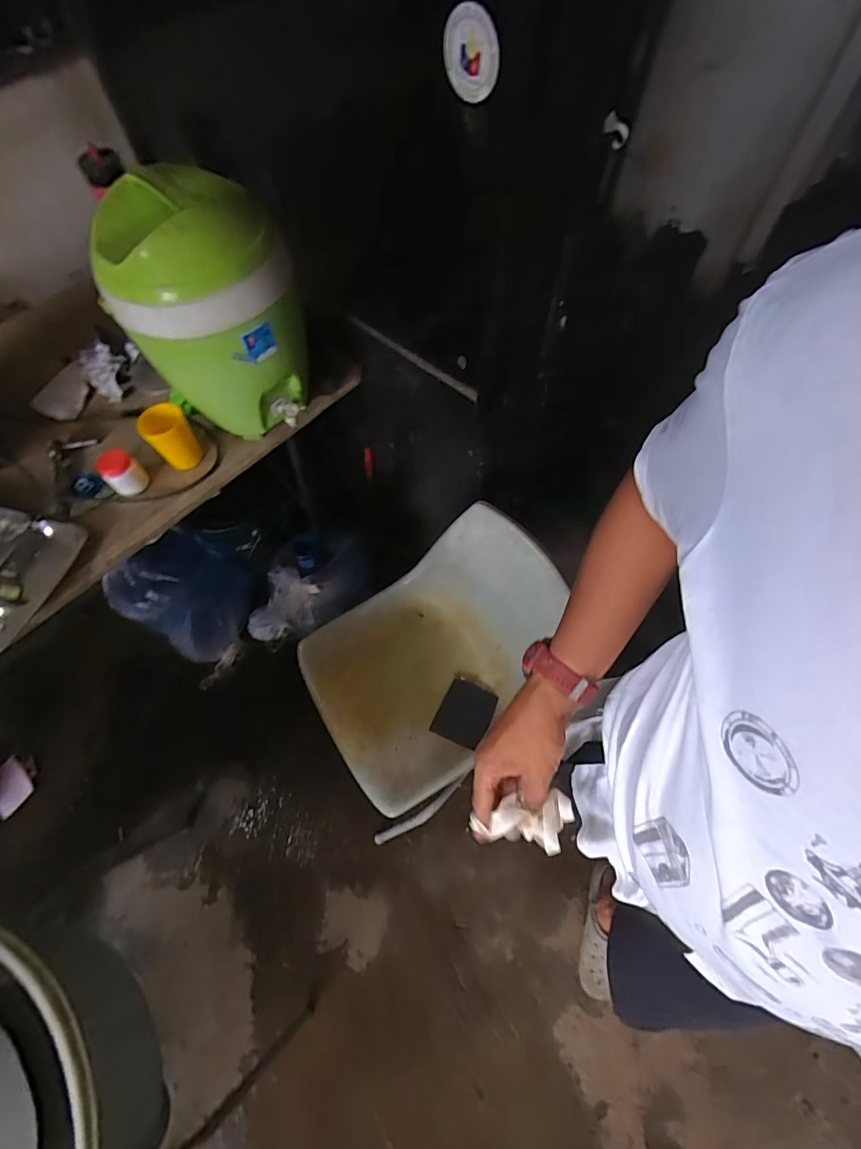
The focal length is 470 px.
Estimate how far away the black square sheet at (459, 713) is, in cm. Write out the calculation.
Opposite edges: (480, 683), (451, 742)
Real size ≈ 15.5 cm
Size in pixels = √((480 - 451)² + (742 - 683)²) = 66 px
Depth = focal length · real size / size in pixels = 470 · 15.5 / 66 = 110.4 cm
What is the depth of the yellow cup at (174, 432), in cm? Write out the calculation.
Opposite edges: (147, 408), (201, 462)
Real size ≈ 14.3 cm
Size in pixels = √((201 - 147)² + (462 - 408)²) = 76 px
Depth = focal length · real size / size in pixels = 470 · 14.3 / 76 = 88.4 cm
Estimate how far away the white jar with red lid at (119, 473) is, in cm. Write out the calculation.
Opposite edges: (102, 452), (142, 493)
Real size ≈ 10.6 cm
Size in pixels = √((142 - 102)² + (493 - 452)²) = 57 px
Depth = focal length · real size / size in pixels = 470 · 10.6 / 57 = 87.4 cm
